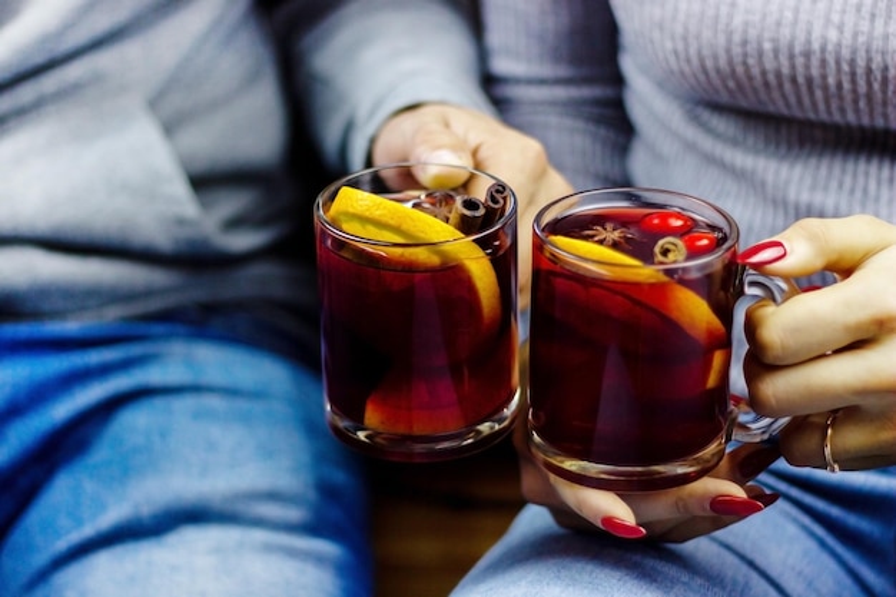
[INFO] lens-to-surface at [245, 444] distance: 31.1 inches
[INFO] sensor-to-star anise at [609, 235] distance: 23.1 inches
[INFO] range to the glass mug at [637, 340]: 22.5 inches
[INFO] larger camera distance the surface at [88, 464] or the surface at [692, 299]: the surface at [88, 464]
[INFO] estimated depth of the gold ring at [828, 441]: 24.5 inches
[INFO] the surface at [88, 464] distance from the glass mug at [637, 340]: 12.3 inches
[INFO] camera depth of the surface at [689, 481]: 24.2 inches
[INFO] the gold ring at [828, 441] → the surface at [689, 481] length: 2.2 inches
